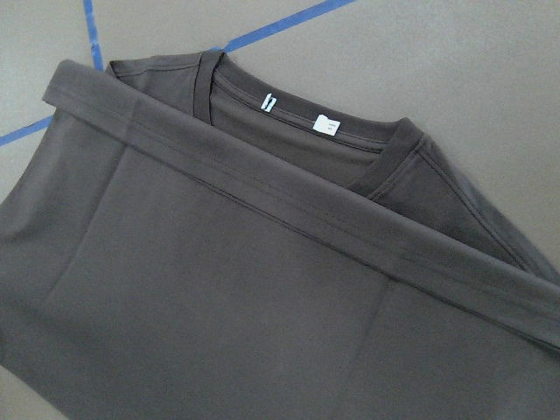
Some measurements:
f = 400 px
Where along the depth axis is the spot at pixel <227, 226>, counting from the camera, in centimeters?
around 33.6 centimeters
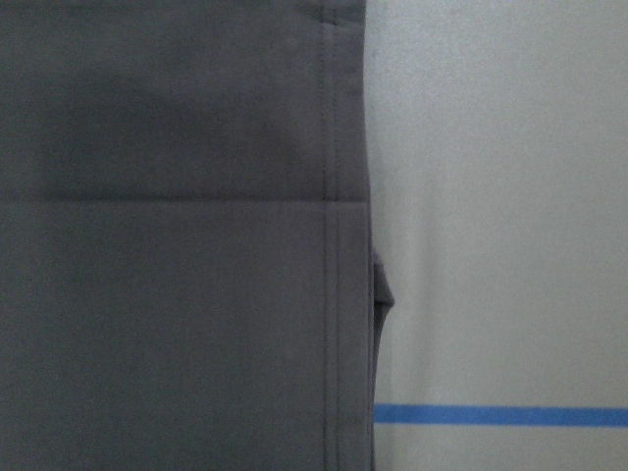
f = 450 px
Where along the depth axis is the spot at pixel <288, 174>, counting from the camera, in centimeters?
around 21.8 centimeters
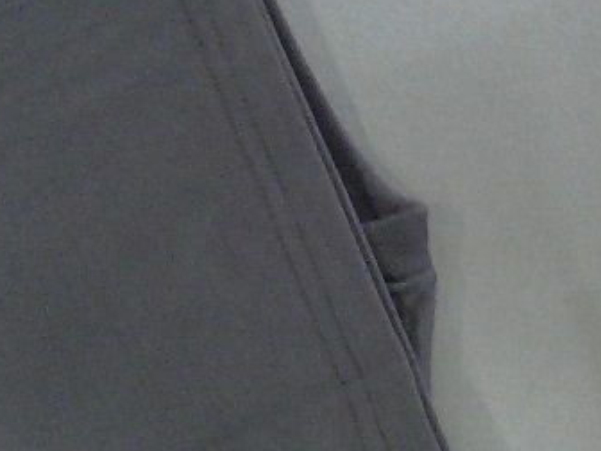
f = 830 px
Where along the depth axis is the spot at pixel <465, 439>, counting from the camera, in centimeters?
around 23.7 centimeters
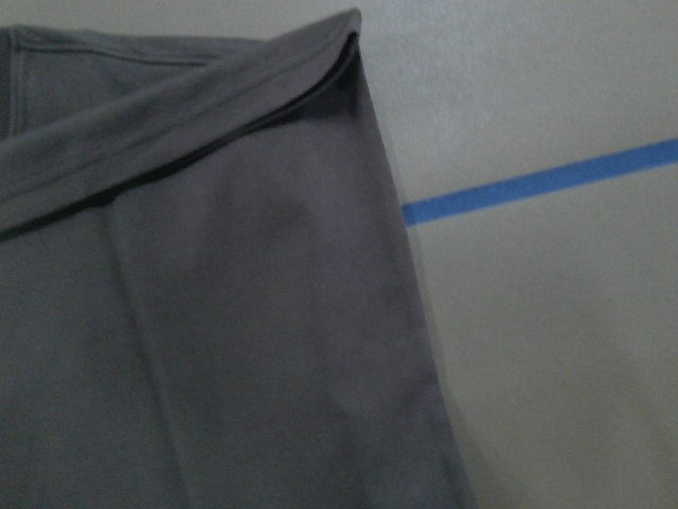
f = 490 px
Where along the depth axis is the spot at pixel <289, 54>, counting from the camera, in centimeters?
around 21.7 centimeters
